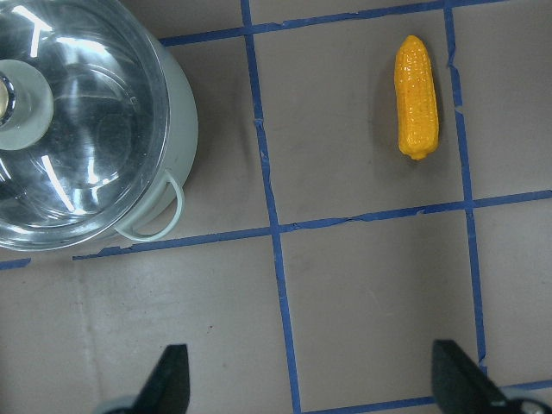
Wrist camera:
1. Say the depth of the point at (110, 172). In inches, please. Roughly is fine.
Somewhere near 15 inches.
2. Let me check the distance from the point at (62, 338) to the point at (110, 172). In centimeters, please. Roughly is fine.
25 centimeters
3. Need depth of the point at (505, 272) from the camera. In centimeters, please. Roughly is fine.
Roughly 49 centimeters from the viewpoint.
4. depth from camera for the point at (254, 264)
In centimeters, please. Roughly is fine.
About 49 centimeters from the camera.
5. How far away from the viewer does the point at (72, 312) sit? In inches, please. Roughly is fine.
The point at (72, 312) sits about 20 inches away.
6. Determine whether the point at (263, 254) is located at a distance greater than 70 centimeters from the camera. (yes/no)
no
